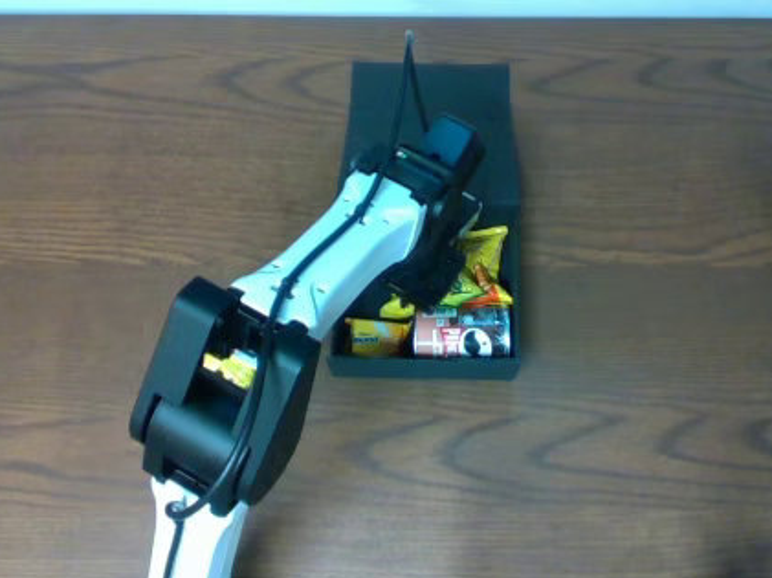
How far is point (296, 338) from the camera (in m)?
0.500
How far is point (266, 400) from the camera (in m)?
0.497
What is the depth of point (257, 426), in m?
0.502
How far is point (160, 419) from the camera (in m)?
0.522
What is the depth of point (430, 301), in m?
0.817
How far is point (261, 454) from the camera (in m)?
0.506
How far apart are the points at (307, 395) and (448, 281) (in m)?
0.321
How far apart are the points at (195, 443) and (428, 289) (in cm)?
35.1
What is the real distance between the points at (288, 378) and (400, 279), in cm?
33.3
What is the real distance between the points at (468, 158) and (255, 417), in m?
0.347
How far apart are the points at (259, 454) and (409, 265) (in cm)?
30.3
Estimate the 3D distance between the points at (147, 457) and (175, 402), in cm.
5.2
